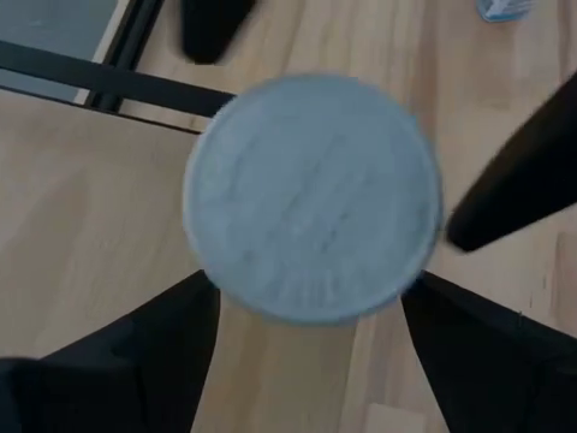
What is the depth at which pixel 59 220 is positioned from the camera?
155 mm

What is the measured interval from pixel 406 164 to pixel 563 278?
1.067 feet

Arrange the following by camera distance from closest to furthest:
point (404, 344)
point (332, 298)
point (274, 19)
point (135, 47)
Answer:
point (332, 298) → point (404, 344) → point (135, 47) → point (274, 19)

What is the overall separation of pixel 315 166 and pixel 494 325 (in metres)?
0.044

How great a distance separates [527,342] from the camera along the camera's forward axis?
0.065m

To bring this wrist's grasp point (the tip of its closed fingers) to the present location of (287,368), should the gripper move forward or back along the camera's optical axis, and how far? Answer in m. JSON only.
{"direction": "forward", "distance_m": 0.035}

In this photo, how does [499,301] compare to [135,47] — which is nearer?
[499,301]

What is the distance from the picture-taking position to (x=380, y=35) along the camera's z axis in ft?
1.231

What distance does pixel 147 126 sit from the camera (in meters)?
0.169

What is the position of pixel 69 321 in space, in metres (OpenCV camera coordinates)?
(-0.082, 0.040, 0.144)

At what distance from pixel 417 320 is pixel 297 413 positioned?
6.9cm

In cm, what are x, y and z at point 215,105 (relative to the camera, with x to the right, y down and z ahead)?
(-2.6, -4.0, 13.8)

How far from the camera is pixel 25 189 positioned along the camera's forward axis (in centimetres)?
15.7

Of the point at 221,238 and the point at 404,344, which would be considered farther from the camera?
the point at 404,344

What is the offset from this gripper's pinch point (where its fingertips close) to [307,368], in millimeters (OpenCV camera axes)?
(-2, 37, 35)

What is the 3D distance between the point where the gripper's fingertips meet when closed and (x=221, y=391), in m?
0.063

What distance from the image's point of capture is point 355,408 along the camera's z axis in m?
0.278

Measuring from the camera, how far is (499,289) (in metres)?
0.309

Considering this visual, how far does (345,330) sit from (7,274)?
0.132m

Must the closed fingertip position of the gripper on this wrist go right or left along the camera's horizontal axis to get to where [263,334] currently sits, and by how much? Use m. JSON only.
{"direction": "left", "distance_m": 0.018}

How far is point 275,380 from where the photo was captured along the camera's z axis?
143 millimetres

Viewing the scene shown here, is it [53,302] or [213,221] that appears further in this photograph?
[53,302]

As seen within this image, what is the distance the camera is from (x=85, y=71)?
0.139 meters

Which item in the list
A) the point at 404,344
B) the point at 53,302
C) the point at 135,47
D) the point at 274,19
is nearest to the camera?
the point at 53,302

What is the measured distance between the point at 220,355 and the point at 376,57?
32.0cm

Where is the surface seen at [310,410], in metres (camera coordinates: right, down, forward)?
(0.008, 0.071, 0.141)

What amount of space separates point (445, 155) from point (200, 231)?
32.0 centimetres
